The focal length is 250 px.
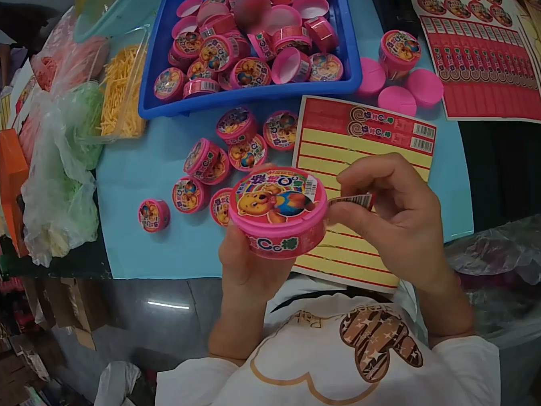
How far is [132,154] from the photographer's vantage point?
0.462 metres

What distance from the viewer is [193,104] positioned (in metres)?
0.366

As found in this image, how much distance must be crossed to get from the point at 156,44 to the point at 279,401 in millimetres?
577

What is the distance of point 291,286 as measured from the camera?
409 millimetres

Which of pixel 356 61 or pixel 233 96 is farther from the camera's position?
pixel 233 96

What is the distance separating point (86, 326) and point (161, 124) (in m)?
1.805

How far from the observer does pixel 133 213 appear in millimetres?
469

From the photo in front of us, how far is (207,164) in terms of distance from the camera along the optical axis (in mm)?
370

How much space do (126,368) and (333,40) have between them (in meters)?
2.078

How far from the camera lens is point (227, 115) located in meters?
0.383

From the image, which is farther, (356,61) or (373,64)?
(373,64)

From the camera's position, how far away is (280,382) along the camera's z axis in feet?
0.609

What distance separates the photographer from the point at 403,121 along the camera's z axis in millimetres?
313

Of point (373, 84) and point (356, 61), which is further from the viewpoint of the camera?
point (373, 84)

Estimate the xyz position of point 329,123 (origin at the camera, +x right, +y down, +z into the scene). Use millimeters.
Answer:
(85, -117, 340)

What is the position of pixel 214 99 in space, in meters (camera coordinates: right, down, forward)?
(-0.091, -0.163, 0.358)

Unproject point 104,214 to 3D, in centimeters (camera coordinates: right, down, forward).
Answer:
(-40.3, 2.6, 49.6)

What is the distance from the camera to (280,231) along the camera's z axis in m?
0.138

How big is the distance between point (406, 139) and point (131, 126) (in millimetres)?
504

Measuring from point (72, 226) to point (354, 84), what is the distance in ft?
2.199

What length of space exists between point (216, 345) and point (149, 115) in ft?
1.283
